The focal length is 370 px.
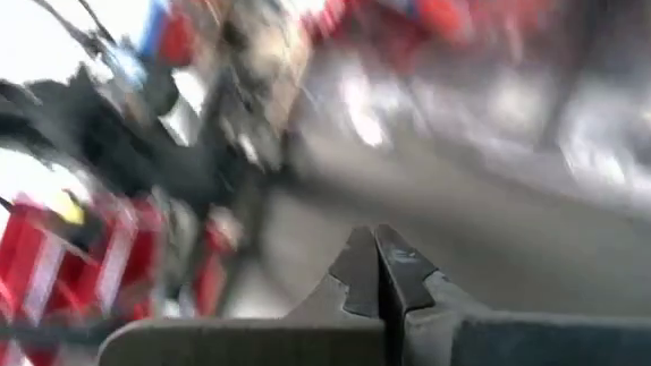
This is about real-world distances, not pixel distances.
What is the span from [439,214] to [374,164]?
0.349ft

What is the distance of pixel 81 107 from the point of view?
0.318 m

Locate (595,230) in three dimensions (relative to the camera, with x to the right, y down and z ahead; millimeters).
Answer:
(133, 23, 178)

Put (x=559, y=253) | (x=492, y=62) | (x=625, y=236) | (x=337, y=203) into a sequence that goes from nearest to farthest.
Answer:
(x=625, y=236) → (x=559, y=253) → (x=492, y=62) → (x=337, y=203)

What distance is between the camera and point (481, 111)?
26.1 cm

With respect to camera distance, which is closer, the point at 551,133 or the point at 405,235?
the point at 551,133

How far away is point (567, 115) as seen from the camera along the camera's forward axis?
20.6 cm

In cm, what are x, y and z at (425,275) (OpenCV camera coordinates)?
(2.0, 1.9, 7.3)

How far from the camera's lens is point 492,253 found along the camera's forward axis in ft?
0.733

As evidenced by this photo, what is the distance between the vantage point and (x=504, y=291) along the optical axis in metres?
0.210

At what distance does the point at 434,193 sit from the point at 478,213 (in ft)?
0.146

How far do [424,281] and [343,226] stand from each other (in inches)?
12.23

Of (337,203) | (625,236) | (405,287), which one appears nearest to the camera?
(405,287)

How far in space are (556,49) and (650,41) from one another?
1.92 inches

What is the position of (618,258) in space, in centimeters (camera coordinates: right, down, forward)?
(13.5, 3.5, 16.6)

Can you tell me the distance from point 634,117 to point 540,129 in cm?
4.7

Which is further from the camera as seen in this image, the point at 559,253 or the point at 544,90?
the point at 544,90

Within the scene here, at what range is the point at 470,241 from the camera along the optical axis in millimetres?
240

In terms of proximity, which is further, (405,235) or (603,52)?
(405,235)

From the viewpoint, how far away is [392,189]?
326 mm

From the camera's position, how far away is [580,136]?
196 millimetres

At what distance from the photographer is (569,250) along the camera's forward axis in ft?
0.608

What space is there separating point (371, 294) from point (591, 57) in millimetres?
214
